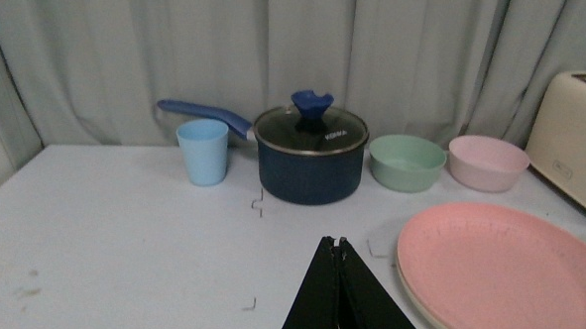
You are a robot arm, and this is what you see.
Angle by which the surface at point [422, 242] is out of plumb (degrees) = 61
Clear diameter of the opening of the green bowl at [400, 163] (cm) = 10.9
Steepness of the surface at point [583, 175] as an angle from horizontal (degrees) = 88
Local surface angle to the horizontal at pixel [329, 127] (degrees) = 6
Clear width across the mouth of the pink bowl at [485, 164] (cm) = 10.9
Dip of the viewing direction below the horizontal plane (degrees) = 30
